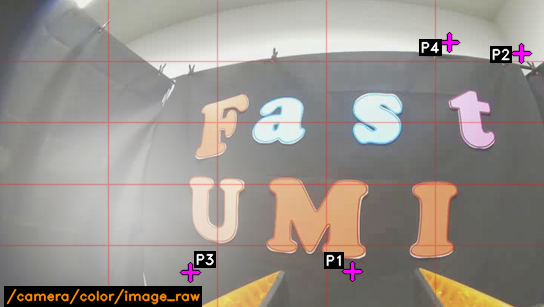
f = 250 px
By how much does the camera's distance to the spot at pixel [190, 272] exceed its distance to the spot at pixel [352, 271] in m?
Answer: 0.255 metres farther.
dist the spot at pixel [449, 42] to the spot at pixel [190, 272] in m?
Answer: Just about 2.341 metres.
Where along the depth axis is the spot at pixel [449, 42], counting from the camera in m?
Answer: I'd estimate 1.320 metres.
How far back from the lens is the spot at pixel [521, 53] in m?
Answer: It's roughly 1.042 metres from the lens.
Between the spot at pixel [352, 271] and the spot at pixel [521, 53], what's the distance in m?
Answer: Best guess: 2.251 metres.
